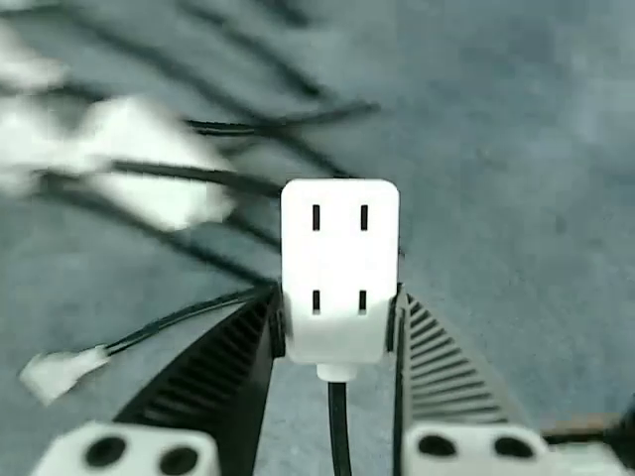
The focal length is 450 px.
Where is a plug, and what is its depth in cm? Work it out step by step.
Pixel: (333, 302)
Edge pixels: (282, 280), (396, 280)
Apparent size = 396 - 282 = 114 px
Actual size: about 3.2 cm
Distance = focal length * actual size / apparent size = 450 * 3.2 / 114 = 12.6 cm
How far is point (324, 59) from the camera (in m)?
0.17
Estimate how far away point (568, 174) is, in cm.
18.3
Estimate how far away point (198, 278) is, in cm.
21.0
